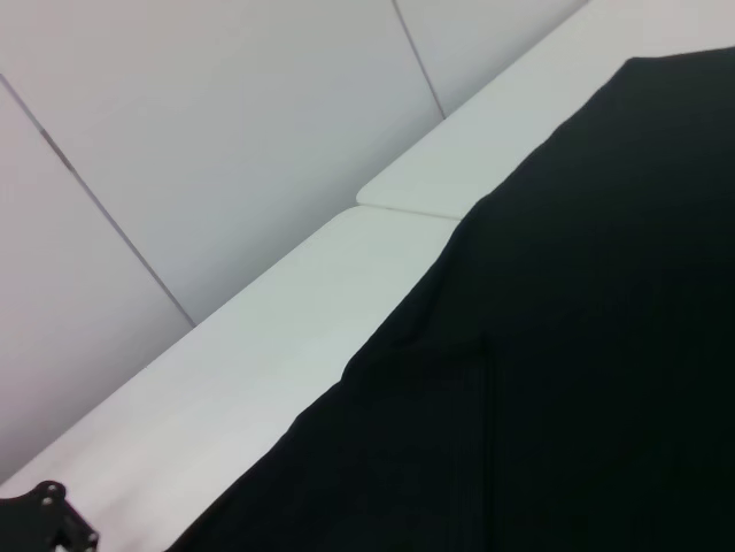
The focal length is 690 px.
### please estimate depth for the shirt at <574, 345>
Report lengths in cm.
41.8 cm

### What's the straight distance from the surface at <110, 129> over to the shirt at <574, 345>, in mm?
493 mm

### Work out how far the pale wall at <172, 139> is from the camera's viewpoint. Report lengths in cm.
71.1 cm

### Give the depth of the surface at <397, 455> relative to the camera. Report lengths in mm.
415 mm

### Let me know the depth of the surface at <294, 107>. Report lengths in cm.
76.8 cm

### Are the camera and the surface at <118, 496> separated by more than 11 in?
Yes

